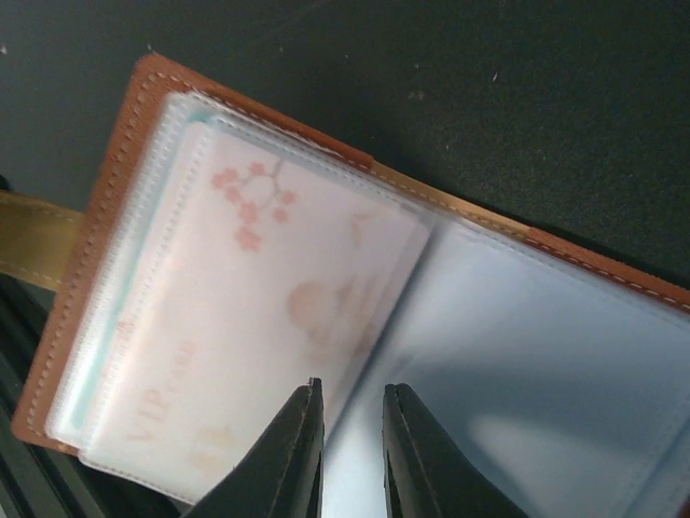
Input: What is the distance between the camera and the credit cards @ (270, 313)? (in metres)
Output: 0.098 metres
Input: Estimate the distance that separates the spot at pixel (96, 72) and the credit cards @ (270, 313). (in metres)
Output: 0.178 metres
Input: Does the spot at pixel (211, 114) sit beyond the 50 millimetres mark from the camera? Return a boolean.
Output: True
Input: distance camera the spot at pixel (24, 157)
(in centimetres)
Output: 23.7 centimetres
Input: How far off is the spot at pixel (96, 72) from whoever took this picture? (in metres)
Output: 0.201 metres
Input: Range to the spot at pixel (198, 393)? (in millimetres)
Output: 102 millimetres
